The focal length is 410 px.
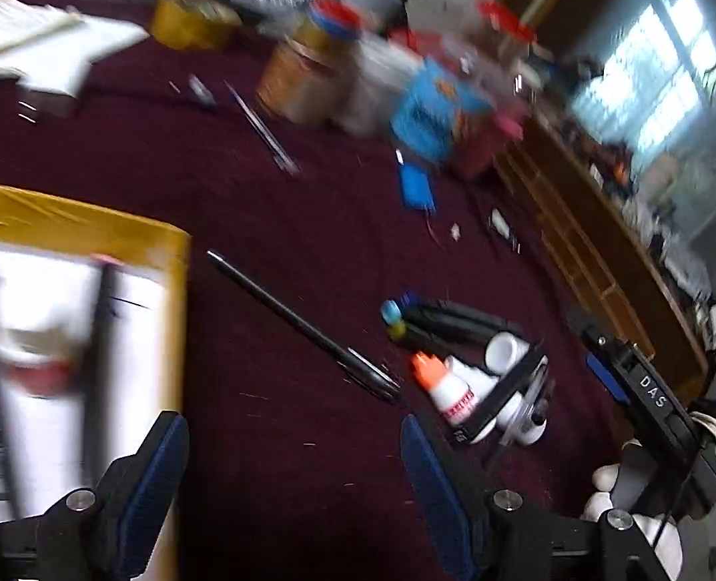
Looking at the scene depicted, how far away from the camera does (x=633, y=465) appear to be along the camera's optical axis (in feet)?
0.68

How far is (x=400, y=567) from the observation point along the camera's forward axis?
7.30 inches

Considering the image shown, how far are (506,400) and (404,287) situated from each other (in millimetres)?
123

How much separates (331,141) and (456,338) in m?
0.24

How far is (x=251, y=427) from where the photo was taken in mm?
191

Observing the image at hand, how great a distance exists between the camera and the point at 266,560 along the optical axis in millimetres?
153

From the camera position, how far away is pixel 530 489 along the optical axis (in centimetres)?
27.6

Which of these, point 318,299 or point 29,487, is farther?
point 318,299

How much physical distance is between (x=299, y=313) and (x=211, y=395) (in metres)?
0.08

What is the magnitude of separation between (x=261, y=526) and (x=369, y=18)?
0.56 m

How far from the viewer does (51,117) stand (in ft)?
0.77

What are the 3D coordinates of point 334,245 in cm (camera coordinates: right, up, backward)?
(-1.8, 3.4, -31.6)

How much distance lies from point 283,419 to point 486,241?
1.189ft

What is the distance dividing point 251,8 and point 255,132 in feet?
3.33

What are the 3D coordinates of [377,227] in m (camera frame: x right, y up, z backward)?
(0.018, 0.056, -0.366)

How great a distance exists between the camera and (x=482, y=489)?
0.08 metres

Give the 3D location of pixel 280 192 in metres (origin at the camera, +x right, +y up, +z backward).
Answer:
(-0.061, 0.080, -0.322)

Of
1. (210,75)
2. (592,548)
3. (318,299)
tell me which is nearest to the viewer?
(592,548)

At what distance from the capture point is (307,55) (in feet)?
1.17

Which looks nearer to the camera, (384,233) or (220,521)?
(220,521)

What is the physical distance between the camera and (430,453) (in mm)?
94

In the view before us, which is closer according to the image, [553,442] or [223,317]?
[223,317]

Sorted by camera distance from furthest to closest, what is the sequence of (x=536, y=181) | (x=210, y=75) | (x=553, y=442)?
(x=536, y=181) > (x=210, y=75) > (x=553, y=442)
